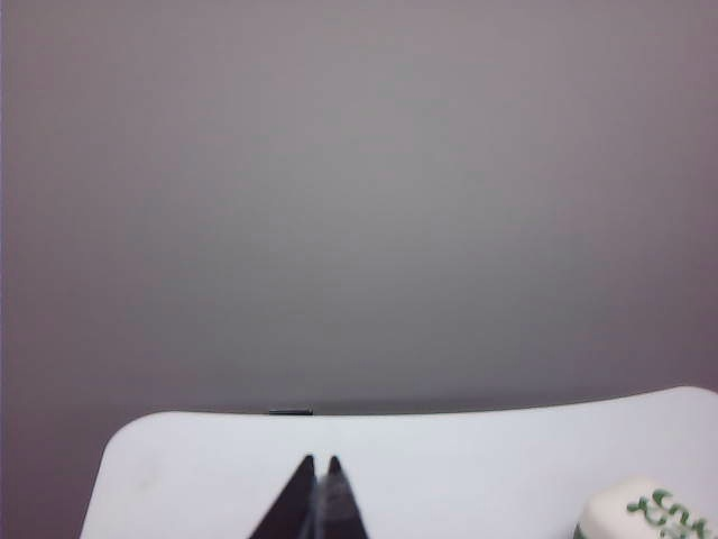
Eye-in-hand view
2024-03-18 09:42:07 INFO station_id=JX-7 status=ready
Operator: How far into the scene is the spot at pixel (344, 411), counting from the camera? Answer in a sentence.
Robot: In this image, the depth of the spot at pixel (344, 411) is roughly 897 mm.
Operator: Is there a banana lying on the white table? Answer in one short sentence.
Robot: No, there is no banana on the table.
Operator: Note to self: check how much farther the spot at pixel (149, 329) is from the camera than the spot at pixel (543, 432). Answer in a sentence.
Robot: With the spot at pixel (543, 432) set to zero depth, the spot at pixel (149, 329) sits at 214 mm.
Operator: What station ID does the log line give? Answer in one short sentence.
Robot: The station ID is JX-7.
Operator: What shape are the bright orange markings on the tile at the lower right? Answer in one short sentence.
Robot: The markings on the tile are green, not orange, and look like curvy strokes.
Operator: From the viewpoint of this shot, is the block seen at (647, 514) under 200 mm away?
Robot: nope
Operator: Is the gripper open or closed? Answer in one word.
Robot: Closed
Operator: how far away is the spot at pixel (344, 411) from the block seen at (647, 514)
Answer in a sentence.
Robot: The Euclidean distance from the block seen at (647, 514) to the spot at pixel (344, 411) measures 586 mm.
